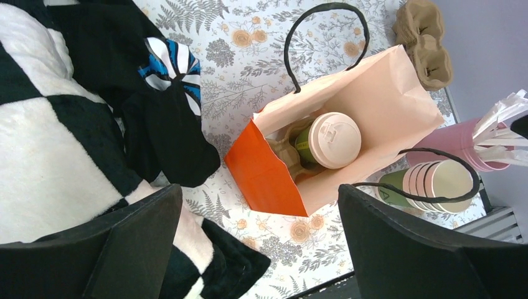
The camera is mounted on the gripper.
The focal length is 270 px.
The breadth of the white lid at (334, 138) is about 8.6 cm.
